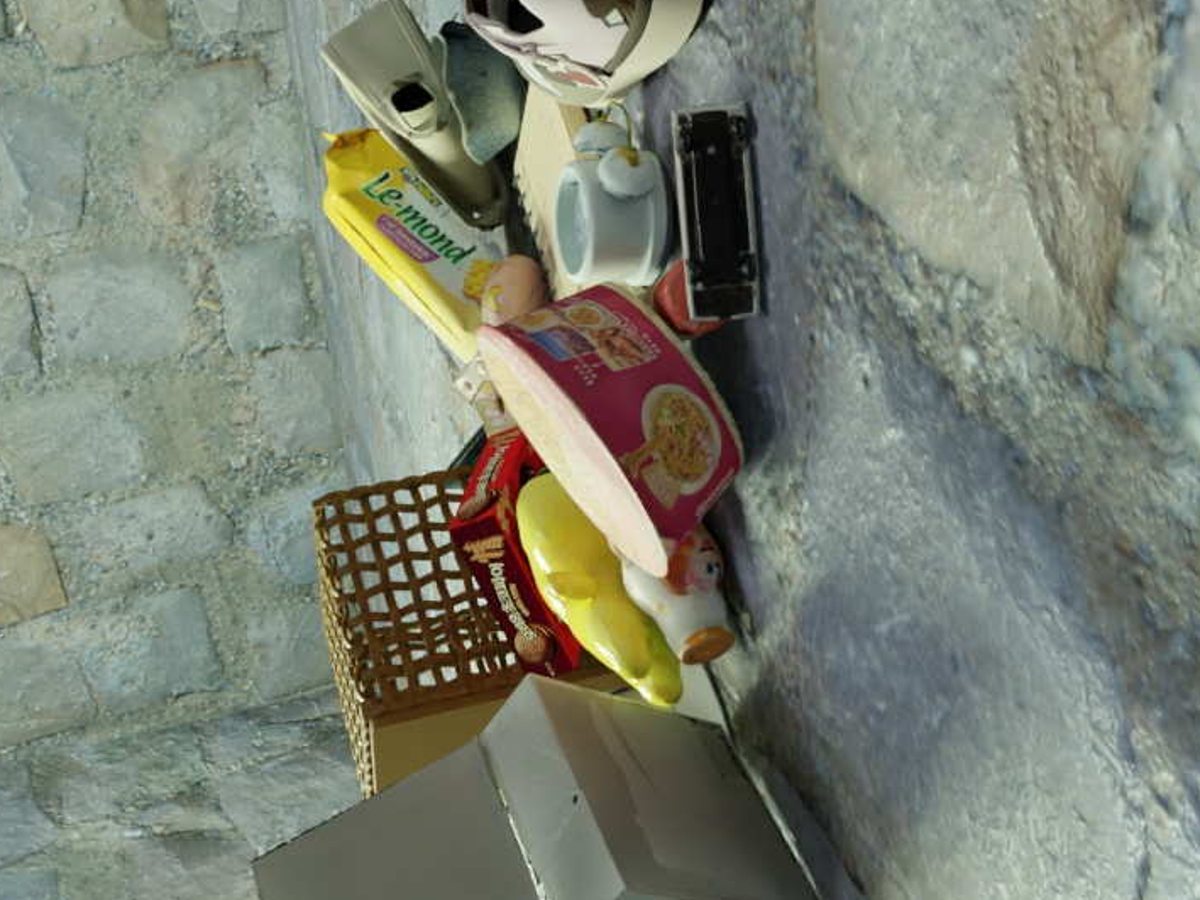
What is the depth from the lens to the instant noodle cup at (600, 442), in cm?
89.4
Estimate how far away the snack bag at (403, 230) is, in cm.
133.2
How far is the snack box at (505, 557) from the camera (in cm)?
114.4
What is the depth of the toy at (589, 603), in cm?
104.3
